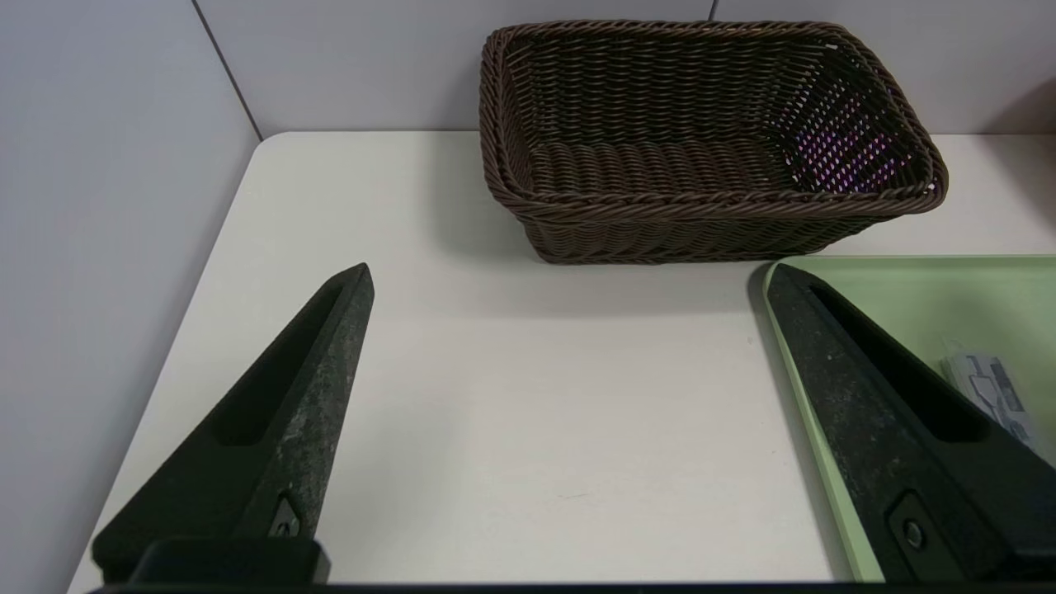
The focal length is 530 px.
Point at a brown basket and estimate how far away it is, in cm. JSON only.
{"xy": [695, 141], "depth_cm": 48.3}
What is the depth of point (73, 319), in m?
0.303
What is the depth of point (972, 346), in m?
0.372
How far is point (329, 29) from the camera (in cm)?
42.9
